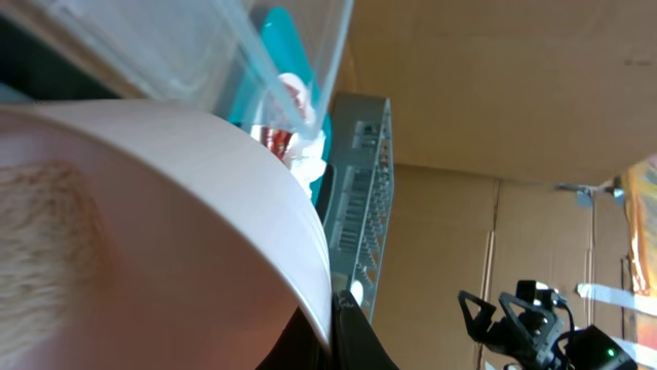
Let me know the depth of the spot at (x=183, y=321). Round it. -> Roughly 13 cm.
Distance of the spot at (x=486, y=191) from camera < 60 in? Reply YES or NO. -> YES.
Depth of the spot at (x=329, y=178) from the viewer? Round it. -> Its depth is about 60 cm.
